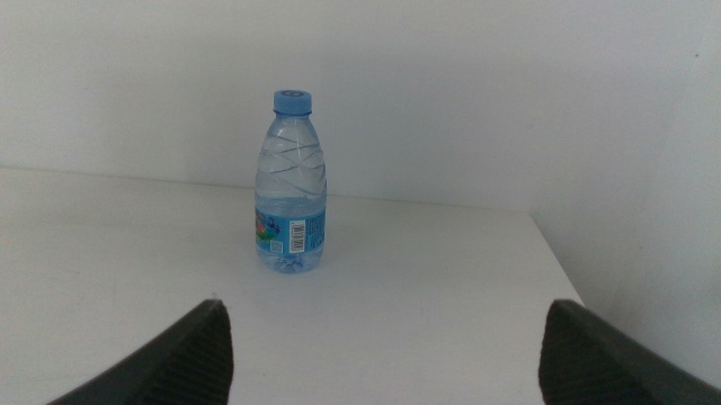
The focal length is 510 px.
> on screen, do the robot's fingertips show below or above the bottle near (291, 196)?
Below
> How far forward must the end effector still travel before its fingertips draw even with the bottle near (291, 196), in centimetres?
32.1 cm
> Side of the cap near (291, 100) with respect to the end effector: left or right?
Left
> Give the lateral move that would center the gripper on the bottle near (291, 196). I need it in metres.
0.069 m left
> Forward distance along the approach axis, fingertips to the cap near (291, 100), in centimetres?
32.6 cm
